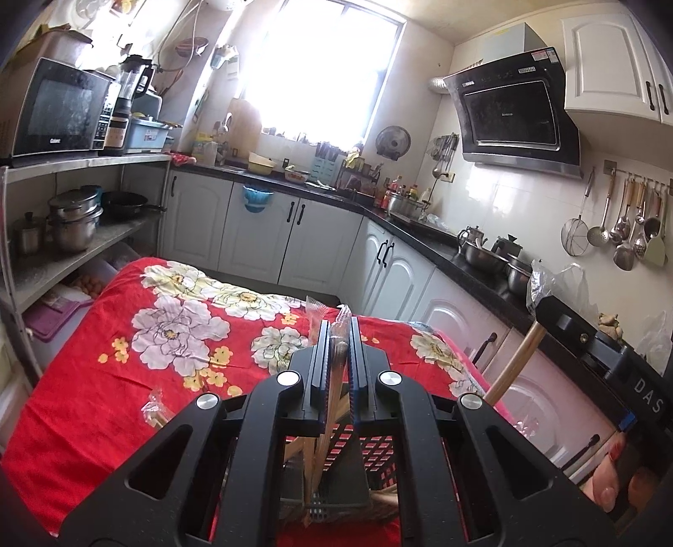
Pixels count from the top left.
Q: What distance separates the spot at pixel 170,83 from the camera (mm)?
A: 1121 millimeters
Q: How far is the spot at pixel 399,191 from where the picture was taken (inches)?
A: 69.6 inches
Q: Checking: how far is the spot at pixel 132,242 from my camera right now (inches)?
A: 45.5 inches
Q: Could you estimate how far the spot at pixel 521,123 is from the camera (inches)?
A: 34.7 inches
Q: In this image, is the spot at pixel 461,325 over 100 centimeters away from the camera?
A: No
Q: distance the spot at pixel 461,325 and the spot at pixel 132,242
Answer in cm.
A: 164.6 centimeters
